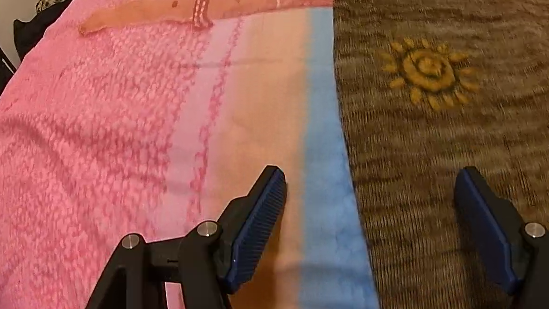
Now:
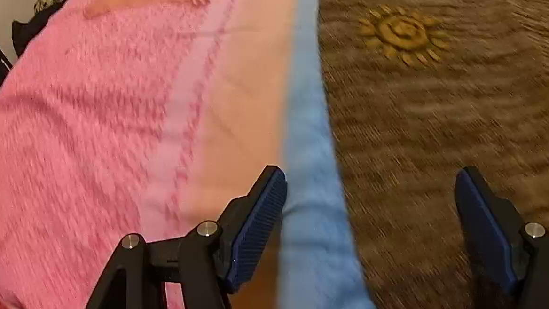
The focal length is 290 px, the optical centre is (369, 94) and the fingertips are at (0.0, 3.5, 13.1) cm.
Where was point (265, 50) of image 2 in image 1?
[277, 88]
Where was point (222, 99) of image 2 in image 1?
[231, 148]
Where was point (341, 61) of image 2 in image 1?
[362, 106]
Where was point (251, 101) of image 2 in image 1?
[263, 152]
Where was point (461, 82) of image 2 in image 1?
[489, 128]
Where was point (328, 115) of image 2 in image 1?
[350, 170]
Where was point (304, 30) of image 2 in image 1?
[319, 65]
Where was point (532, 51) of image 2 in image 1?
out of view
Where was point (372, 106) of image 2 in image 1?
[398, 161]
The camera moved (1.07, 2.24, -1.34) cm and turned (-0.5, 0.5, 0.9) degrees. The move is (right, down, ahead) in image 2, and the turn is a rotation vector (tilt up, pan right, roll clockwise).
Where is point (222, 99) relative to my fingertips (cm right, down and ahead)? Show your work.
In image 1: (231, 148)
Lens distortion: significant, but it mostly cancels in the depth
Without the rotation = (231, 148) rotated by (0.5, -0.5, -0.9) degrees = (229, 148)
Parallax in y = 148 - 99 = 49 px
Pixels from centre = 148 - 94 = 54 px
Depth = (focal length × move down - pixels from centre × move ahead) / parallax = (290 × 2.24 - 54 × (-1.34)) / 49 = (649.6 - (-72.36)) / 49 = 721.96 / 49 = 14.7 cm
Right of the camera ≈ -8.2 cm
Down from the camera ≈ 0.3 cm
From the fingertips = (right, down, depth) - fingertips = (-8.2, 0.3, 14.7) - (0.0, 3.5, 13.1) = (-8.2, -3.2, 1.6) cm
If I closed now, would that point be between the fingertips? no
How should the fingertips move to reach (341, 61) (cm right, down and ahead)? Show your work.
In image 1: (362, 106)
Lens distortion: small
Without the rotation = (362, 106) rotated by (0.5, -0.5, -0.9) degrees = (360, 104)
Parallax in y = 104 - 61 = 43 px
Pixels from centre = 104 - 94 = 10 px
Depth = (focal length × move down - pixels from centre × move ahead) / parallax = (290 × 2.24 - 10 × (-1.34)) / 43 = (649.6 - (-13.4)) / 43 = 663 / 43 = 15.4 cm
Right of the camera = (x - centre x) × depth / focal length = (341 - 369) × 15.4 / 290 = -1.5 cm
Down from the camera = (y - centre y) × depth / focal length = (61 - 94) × 15.4 / 290 = -1.8 cm
From the fingertips = (right, down, depth) - fingertips = (-1.5, -1.8, 15.4) - (0.0, 3.5, 13.1) = (-1.5, -5.3, 2.3) cm
If I closed now, would that point be between the fingertips? no
